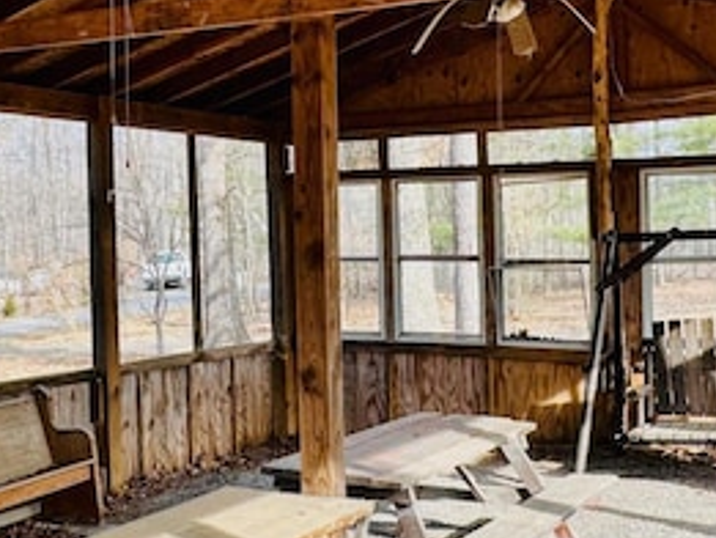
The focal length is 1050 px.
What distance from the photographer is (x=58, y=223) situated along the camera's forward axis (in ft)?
23.0

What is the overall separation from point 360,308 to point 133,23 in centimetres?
552

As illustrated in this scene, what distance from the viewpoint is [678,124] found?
8216 millimetres

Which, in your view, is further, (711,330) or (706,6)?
(706,6)

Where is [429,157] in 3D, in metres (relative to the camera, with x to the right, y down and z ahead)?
(0.60, -0.97, 9.18)

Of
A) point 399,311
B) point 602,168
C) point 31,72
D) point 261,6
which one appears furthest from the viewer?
point 399,311

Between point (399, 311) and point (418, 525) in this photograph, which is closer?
point (418, 525)

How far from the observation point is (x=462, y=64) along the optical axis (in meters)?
8.94

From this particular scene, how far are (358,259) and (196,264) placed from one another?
5.75 ft

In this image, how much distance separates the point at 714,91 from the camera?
797 cm

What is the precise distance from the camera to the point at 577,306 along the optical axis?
8572 mm

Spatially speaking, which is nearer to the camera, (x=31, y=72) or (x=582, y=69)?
(x=31, y=72)

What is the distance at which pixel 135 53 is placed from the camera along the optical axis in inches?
274

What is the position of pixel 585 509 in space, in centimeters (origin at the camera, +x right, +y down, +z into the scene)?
(136, 145, 656)

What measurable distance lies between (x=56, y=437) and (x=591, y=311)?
432 cm

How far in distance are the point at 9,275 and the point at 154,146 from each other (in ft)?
5.77

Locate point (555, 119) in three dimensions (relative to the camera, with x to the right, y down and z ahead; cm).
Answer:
(156, -120, 851)

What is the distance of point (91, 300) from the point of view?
7175 mm

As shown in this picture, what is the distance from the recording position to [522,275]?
8.80 m

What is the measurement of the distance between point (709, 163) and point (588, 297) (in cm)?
137

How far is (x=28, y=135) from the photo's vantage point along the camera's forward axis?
683cm

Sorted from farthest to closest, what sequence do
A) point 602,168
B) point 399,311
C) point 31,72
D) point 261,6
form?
1. point 399,311
2. point 602,168
3. point 31,72
4. point 261,6

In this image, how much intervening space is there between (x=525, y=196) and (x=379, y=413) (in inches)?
90.0
